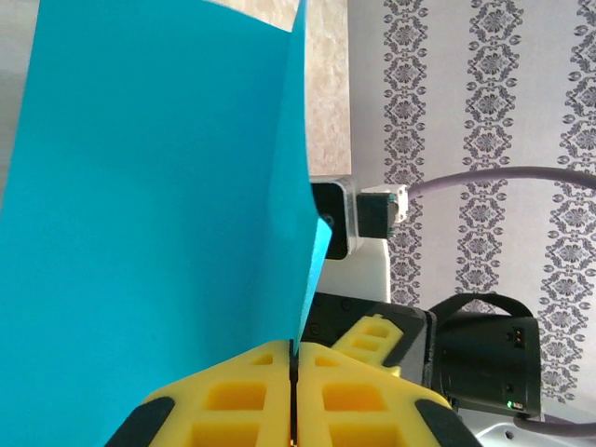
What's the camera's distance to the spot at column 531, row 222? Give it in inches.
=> 23.2 inches
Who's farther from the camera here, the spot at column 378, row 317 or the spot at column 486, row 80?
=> The spot at column 486, row 80
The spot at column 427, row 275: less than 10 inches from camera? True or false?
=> False
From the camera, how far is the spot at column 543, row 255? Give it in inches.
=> 23.4 inches
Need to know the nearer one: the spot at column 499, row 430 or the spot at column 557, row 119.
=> The spot at column 499, row 430
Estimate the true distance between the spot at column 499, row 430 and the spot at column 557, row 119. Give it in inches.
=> 19.1 inches
